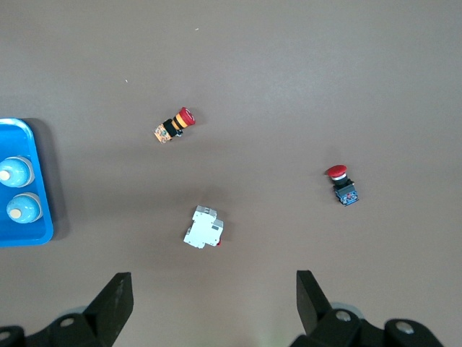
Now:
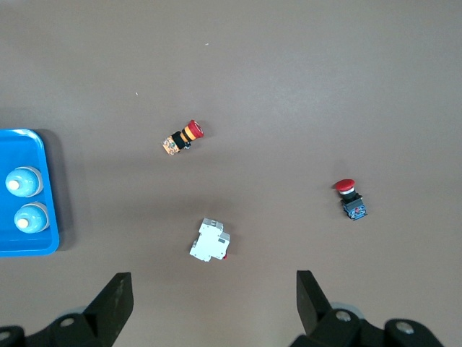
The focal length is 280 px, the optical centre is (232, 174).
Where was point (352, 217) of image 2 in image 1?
[344, 202]
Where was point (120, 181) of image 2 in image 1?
[113, 169]
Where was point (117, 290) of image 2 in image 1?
on the gripper
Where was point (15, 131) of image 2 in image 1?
[3, 120]
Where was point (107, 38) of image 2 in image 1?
[95, 23]
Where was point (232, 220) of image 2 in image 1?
[225, 207]
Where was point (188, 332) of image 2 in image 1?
[183, 317]
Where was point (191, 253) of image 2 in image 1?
[185, 240]
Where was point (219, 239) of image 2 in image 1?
[212, 226]
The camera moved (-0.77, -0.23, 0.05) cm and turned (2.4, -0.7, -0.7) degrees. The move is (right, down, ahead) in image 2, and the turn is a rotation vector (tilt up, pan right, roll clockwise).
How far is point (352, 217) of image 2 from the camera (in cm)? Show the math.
Match in image 1: (344, 202)
Lens distortion: small
Without the rotation = (344, 202) rotated by (-2.4, 0.7, 0.7) degrees = (348, 215)
Shift in x = 348 − 352 = -4 px, too small to triangulate
Depth ≈ 55.7 cm
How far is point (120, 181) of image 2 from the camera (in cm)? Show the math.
Match in image 1: (113, 169)
Lens distortion: small
Without the rotation = (113, 169) rotated by (-2.4, 0.7, 0.7) degrees = (117, 179)
Shift in x = 117 − 120 = -3 px, too small to triangulate
Depth ≈ 58.3 cm
